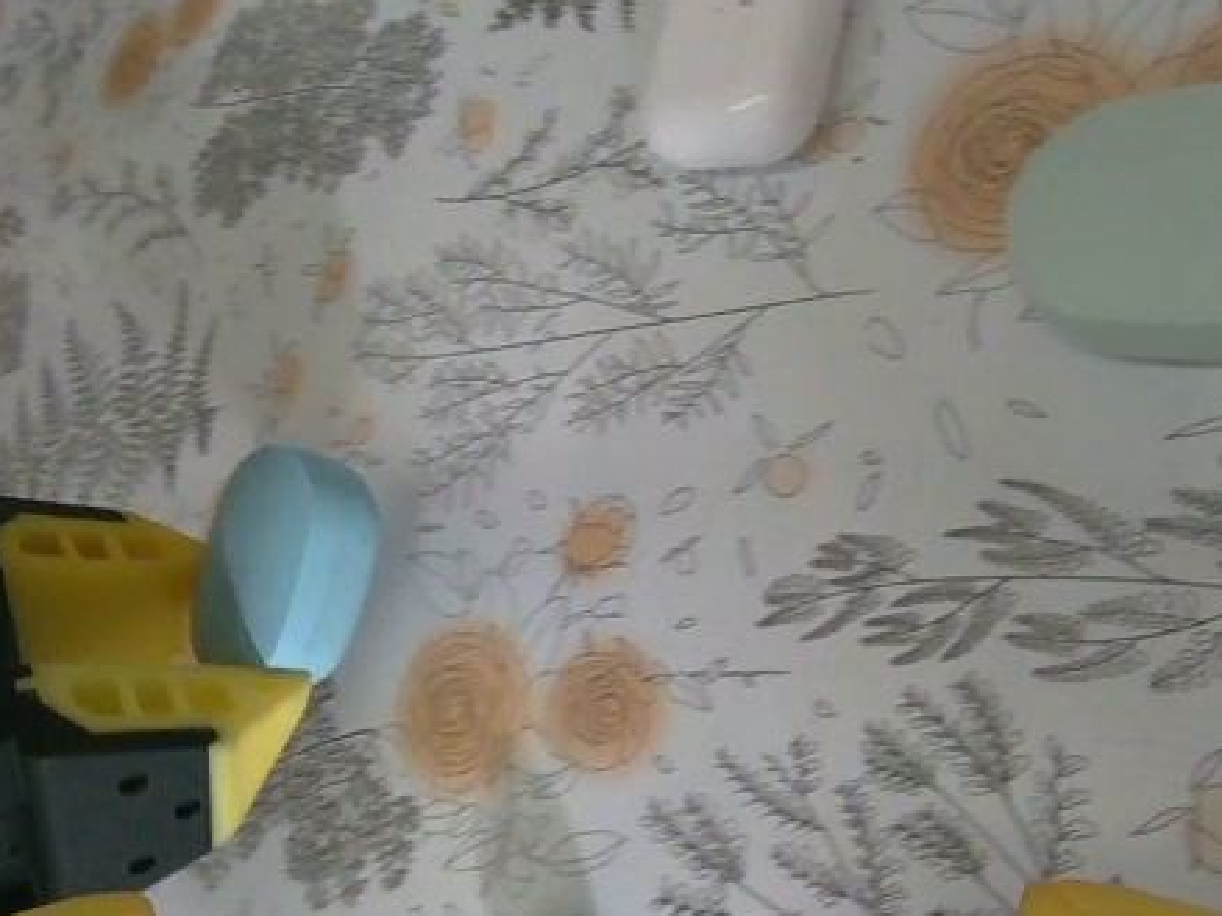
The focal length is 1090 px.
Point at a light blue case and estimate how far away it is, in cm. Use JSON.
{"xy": [293, 541], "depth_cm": 24.6}
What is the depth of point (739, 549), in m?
0.229
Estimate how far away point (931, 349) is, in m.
0.214
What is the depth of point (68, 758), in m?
0.201
